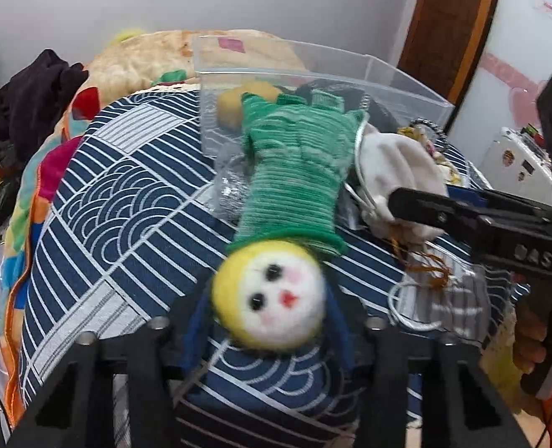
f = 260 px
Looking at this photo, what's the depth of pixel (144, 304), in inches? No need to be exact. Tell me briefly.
Relative to the camera, pixel (144, 304) sits at a depth of 4 in.
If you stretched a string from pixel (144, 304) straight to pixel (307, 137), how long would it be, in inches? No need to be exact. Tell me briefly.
The real-world distance between pixel (144, 304) and pixel (307, 137) is approximately 5 in.
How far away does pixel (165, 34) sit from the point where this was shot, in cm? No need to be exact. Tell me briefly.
Pixel (165, 34) sits 57 cm from the camera.
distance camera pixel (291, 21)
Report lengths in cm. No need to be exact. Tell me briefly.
In this image, the depth of pixel (291, 21) is roughly 129 cm.
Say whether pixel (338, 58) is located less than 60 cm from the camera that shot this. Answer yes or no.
Yes.
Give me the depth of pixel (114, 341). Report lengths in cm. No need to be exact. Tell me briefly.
The depth of pixel (114, 341) is 7 cm.
